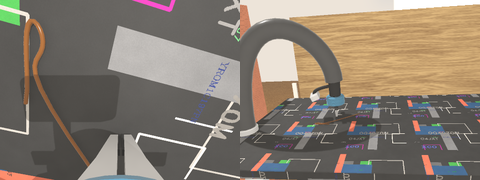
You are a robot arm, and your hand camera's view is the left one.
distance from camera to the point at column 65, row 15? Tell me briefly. The range from the camera to the point at column 65, row 15 is 7.9 cm.
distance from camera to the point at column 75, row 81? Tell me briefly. The range from the camera to the point at column 75, row 81 is 9.4 cm.
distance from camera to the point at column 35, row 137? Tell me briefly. The range from the camera to the point at column 35, row 137 is 11.3 cm.
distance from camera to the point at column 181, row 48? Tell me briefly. The range from the camera to the point at column 181, row 48 is 8.5 cm.
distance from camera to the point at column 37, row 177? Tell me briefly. The range from the camera to the point at column 37, row 177 is 13.2 cm.
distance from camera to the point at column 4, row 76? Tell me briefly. The range from the camera to the point at column 4, row 76 is 9.3 cm.
